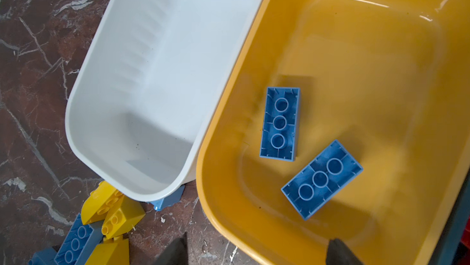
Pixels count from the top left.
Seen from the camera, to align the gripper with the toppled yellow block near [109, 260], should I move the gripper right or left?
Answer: left
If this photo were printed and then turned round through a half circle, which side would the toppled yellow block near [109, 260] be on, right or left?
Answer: right
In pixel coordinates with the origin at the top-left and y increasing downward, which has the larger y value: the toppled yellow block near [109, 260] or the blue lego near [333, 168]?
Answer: the toppled yellow block
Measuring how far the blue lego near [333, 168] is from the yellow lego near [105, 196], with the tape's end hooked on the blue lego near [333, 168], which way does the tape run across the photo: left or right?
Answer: left
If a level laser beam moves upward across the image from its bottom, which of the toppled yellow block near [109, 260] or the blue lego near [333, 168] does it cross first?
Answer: the toppled yellow block
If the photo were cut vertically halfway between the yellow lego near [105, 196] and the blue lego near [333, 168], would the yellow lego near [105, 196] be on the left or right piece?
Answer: left
